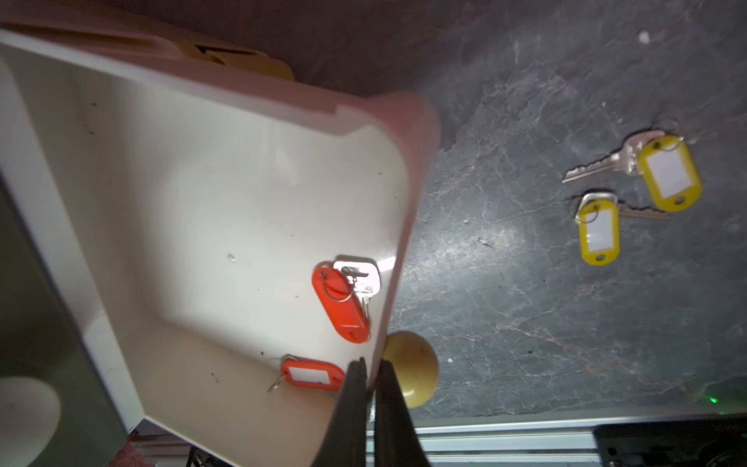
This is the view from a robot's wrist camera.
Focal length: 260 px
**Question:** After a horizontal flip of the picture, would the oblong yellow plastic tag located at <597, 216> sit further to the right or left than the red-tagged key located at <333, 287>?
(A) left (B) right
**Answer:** (A) left

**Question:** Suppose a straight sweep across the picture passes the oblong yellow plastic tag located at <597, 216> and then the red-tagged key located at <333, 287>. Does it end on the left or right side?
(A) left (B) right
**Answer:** (A) left

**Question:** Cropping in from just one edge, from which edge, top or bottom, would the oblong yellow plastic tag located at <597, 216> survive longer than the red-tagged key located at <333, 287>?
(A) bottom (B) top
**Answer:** (A) bottom

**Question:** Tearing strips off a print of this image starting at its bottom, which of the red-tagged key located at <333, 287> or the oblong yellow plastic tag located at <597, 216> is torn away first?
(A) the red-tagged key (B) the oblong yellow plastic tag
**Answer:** (A) the red-tagged key

